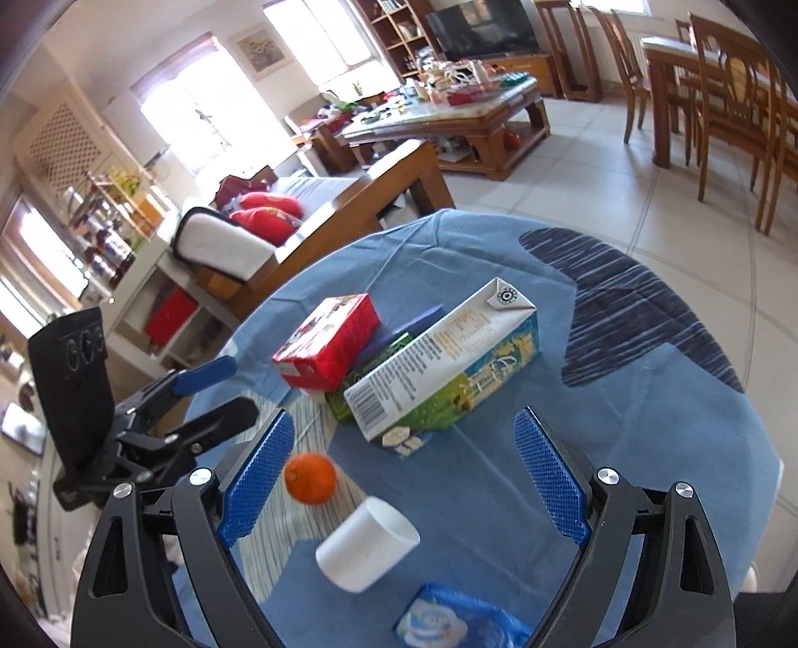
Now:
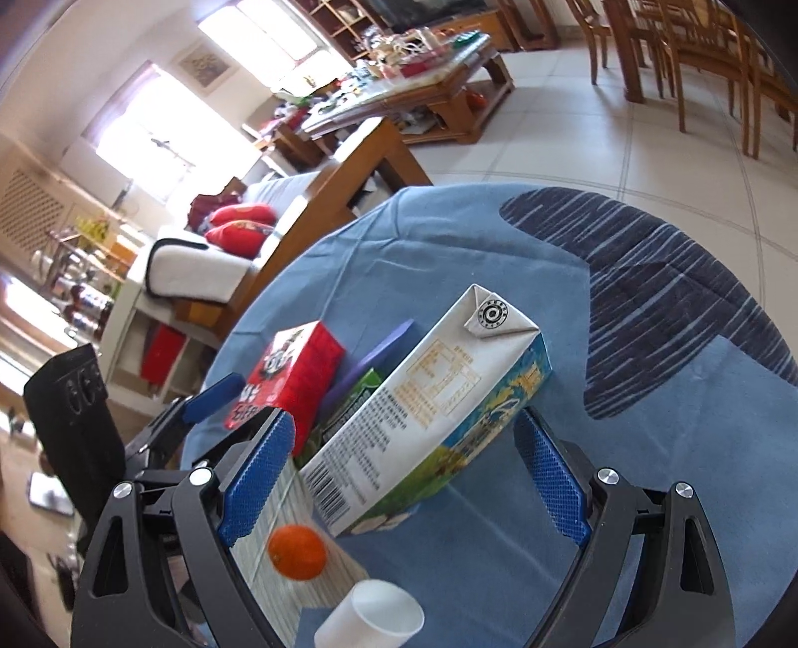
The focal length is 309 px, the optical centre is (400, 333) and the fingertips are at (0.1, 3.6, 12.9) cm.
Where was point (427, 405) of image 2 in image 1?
[456, 346]
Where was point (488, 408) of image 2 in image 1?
[497, 354]
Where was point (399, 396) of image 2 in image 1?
[437, 339]
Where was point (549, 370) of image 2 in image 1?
[538, 349]
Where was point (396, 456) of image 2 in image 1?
[430, 377]
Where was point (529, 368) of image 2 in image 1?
[526, 335]
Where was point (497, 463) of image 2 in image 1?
[493, 412]
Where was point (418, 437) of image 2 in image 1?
[448, 365]
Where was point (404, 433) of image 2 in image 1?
[438, 363]
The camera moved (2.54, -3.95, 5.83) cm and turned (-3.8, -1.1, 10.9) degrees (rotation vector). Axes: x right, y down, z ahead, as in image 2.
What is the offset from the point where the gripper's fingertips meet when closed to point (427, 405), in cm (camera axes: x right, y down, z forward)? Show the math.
Same point in image 1: (456, 346)
Lens distortion: small
With the camera's turn undone = (456, 346) rotated by (3.8, 1.1, -10.9) degrees = (462, 314)
Shift in y = 314 − 405 = -91 px
Pixels from centre = 314 − 333 = -19 px
Depth = (focal length × move down − pixels from centre × move ahead) ÷ shift = (309 × (-3.95) − (-19) × 5.83) ÷ (-91) = (-1220.55 − (-110.77)) ÷ (-91) = -1109.78 ÷ (-91) = 12.2 cm
Right of the camera = (x − centre x) × depth ÷ focal length = (427 − 400) × 12.2 ÷ 309 = 1.1 cm
Down from the camera = (y − centre y) × depth ÷ focal length = (405 − 333) × 12.2 ÷ 309 = 2.8 cm
Offset = (right, down, depth) − fingertips = (1.1, 2.8, 12.2) − (0.1, 3.6, 12.9) = (1.0, -0.8, -0.7) cm
Would the fingertips close on that exact spot? yes
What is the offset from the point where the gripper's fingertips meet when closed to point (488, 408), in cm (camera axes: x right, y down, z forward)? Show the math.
Same point in image 1: (497, 354)
Lens distortion: small
With the camera's turn undone = (497, 354) rotated by (3.8, 1.1, -10.9) degrees = (504, 314)
Shift in y = 314 − 408 = -94 px
Pixels from centre = 314 − 333 = -19 px
Depth = (focal length × move down − pixels from centre × move ahead) ÷ shift = (309 × (-3.95) − (-19) × 5.83) ÷ (-94) = (-1220.55 − (-110.77)) ÷ (-94) = -1109.78 ÷ (-94) = 11.8 cm
Right of the camera ≈ 3.5 cm
Down from the camera ≈ 3.0 cm
Offset = (right, down, depth) − fingertips = (3.5, 3.0, 11.8) − (0.1, 3.6, 12.9) = (3.4, -0.6, -1.1) cm
Would the fingertips close on that exact spot? maybe
